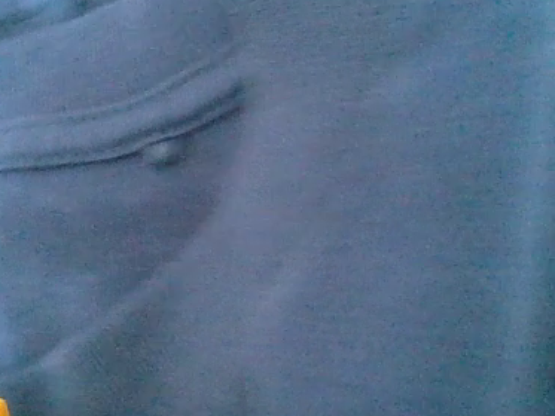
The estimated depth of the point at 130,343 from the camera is 110 millimetres.
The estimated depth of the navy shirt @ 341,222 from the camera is 99 millimetres.
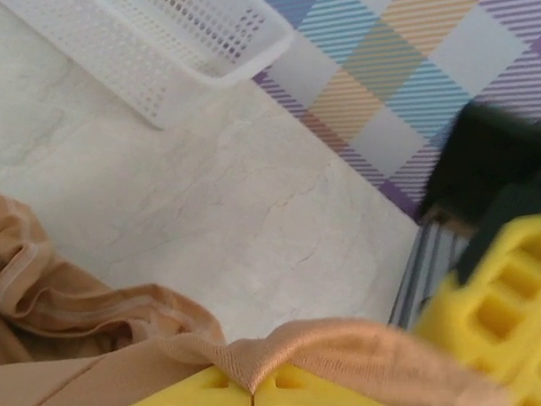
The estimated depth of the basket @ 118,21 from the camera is 392 millimetres.
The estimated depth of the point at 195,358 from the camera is 91 millimetres.
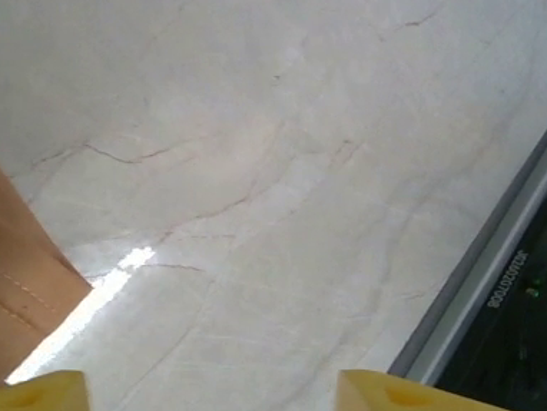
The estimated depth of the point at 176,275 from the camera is 174 millimetres.
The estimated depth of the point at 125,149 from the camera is 159 millimetres.
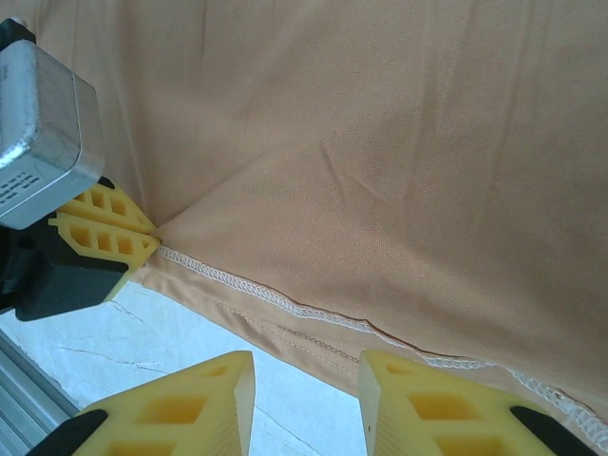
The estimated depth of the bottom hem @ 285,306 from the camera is 177 millimetres.
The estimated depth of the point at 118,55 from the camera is 215 millimetres.
